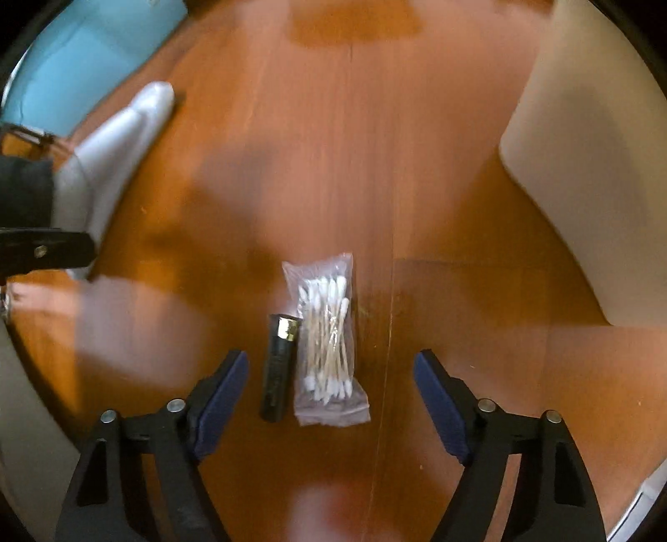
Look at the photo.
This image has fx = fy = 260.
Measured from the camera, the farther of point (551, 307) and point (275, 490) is point (275, 490).
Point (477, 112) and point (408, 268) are 185 mm apart.
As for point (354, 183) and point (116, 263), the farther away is point (116, 263).
